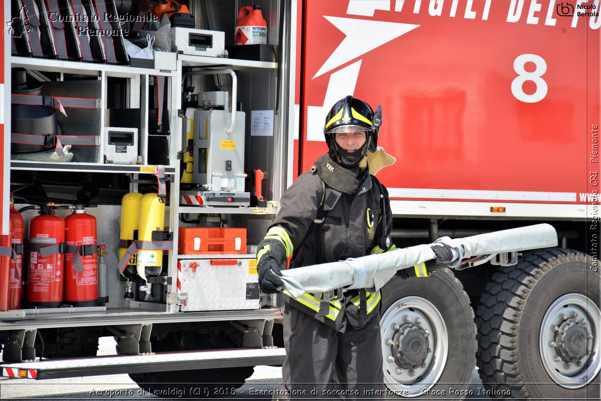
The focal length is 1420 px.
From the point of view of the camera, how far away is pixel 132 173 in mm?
11539

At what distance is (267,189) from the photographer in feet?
37.7

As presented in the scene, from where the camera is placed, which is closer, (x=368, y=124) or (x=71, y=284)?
(x=368, y=124)

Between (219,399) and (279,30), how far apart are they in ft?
14.0

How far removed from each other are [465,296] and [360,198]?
3555 millimetres

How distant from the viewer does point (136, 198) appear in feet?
36.3

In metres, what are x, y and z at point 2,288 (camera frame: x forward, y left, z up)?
(9.46, 1.99, -0.59)

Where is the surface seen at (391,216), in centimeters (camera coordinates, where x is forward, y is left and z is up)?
(890, -57, -10)

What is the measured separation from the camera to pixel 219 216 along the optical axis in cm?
1216

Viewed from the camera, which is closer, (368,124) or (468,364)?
(368,124)

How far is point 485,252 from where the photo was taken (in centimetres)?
918

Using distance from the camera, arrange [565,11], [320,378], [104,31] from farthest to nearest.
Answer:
1. [565,11]
2. [104,31]
3. [320,378]

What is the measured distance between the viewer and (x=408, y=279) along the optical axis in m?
11.3

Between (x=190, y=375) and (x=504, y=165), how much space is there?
129 inches

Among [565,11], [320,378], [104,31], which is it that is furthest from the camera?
[565,11]

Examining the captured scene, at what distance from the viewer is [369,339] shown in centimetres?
827

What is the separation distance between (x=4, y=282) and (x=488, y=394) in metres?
4.75

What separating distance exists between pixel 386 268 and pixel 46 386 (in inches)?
299

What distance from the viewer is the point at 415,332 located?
37.4 feet

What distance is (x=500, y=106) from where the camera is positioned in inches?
467

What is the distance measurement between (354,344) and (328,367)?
0.89ft

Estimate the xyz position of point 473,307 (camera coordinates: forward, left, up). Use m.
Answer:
(13.66, -1.67, -1.03)

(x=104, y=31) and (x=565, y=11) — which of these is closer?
(x=104, y=31)
